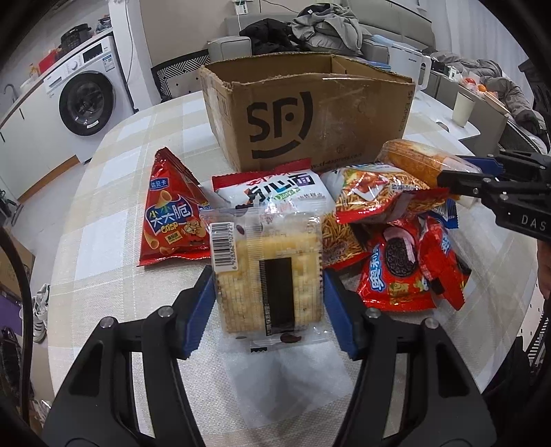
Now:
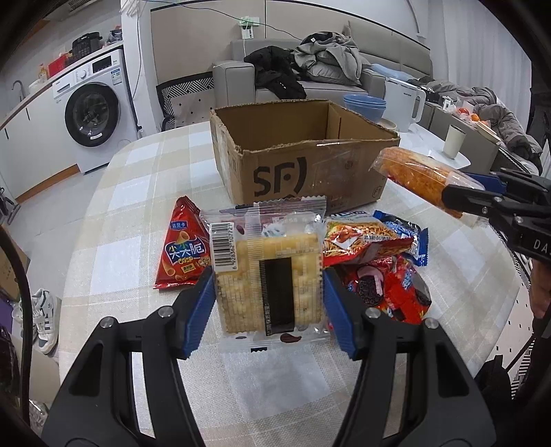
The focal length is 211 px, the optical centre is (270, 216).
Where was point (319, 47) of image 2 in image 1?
[317, 19]
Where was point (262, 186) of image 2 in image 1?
[259, 129]
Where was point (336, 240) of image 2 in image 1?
[357, 189]
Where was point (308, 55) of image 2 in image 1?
[306, 27]
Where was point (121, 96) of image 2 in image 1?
[115, 81]
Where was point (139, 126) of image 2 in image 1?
[136, 109]
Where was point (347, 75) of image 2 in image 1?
[348, 45]
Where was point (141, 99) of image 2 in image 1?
[136, 82]
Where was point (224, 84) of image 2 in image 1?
[220, 58]
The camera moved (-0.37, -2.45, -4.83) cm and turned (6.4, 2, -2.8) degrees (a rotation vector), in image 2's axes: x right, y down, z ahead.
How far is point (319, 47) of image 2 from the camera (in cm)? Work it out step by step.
Same point in image 1: (317, 19)
Lens distortion: too large to triangulate
Depth by eye ≈ 155.5 cm
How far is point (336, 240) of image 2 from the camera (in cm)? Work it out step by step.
Same point in image 1: (357, 189)
Lens distortion: too large to triangulate
Depth by eye ≈ 18.9 cm
